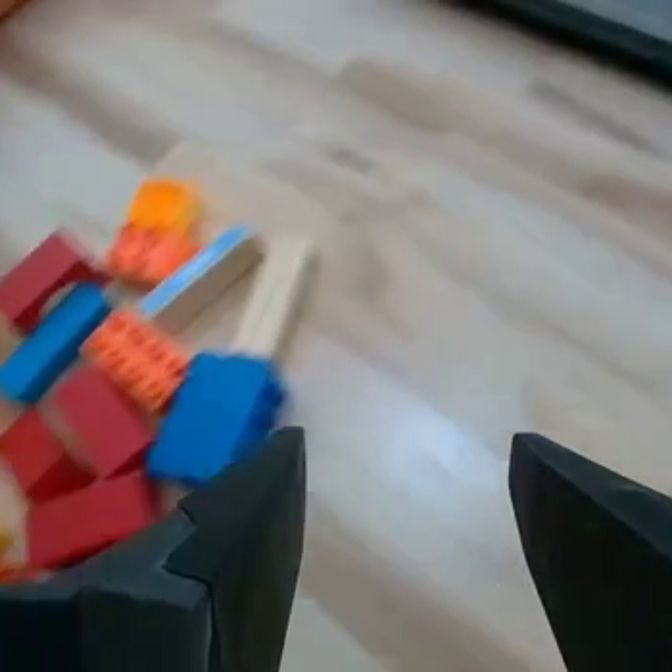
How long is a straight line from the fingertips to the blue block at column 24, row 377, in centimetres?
30.8 centimetres
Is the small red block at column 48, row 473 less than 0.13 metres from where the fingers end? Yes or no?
No
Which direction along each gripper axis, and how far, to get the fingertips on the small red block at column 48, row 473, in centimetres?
16.6 centimetres to the left, then 11.2 centimetres down, then 17.5 centimetres forward
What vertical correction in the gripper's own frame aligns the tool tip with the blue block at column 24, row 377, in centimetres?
8.0 centimetres down
